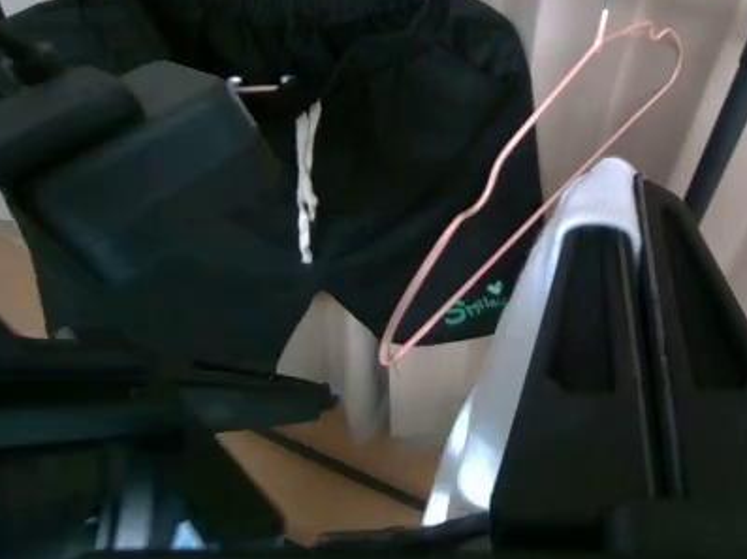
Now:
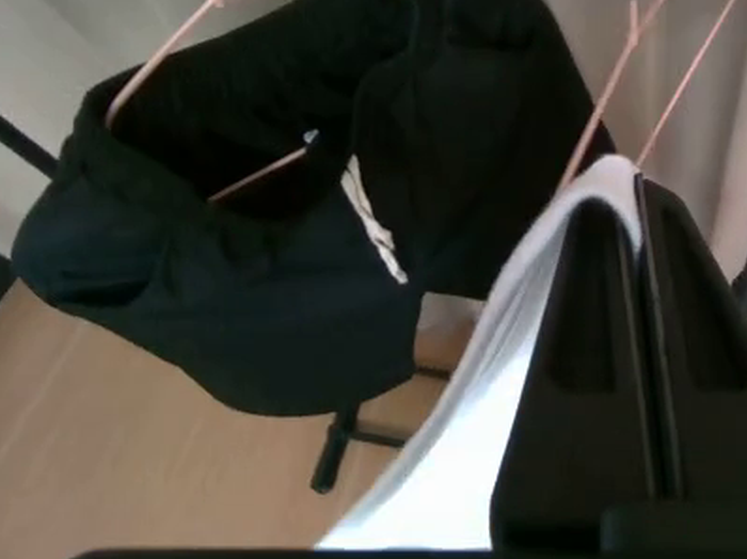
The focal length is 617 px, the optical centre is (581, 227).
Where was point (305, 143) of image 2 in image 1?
[279, 83]
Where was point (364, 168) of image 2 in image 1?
[322, 124]
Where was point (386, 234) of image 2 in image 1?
[314, 201]
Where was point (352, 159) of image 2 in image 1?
[316, 107]
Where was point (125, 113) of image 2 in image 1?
out of view
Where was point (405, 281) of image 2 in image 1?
[308, 263]
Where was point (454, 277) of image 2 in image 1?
[348, 291]
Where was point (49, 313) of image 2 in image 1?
out of view
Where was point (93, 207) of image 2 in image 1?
[68, 40]
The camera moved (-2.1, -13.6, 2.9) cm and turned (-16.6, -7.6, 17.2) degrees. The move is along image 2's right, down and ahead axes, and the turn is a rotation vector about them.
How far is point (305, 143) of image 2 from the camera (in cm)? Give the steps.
Same point in image 1: (279, 83)
Lens distortion: small
Corrected for the turn = (279, 83) rotated by (16.6, 7.6, -17.2) degrees = (296, -14)
Shift in y = -14 - 143 = -157 px
Pixels from centre = -14 - 227 = -241 px
Depth = (focal length * move down - pixels from centre * move ahead) / shift = (617 * (-13.6) - (-241) * 2.9) / (-157) = (-8391.2 - (-698.9)) / (-157) = -7692.3 / (-157) = 49.0 cm
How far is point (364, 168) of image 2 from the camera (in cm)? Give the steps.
Same point in image 1: (322, 124)
Lens distortion: small
Corrected for the turn = (322, 124) rotated by (16.6, 7.6, -17.2) degrees = (352, 13)
Shift in y = 13 - 168 = -155 px
Pixels from centre = 13 - 227 = -214 px
Depth = (focal length * move down - pixels from centre * move ahead) / shift = (617 * (-13.6) - (-214) * 2.9) / (-155) = (-8391.2 - (-620.6)) / (-155) = -7770.6 / (-155) = 50.1 cm
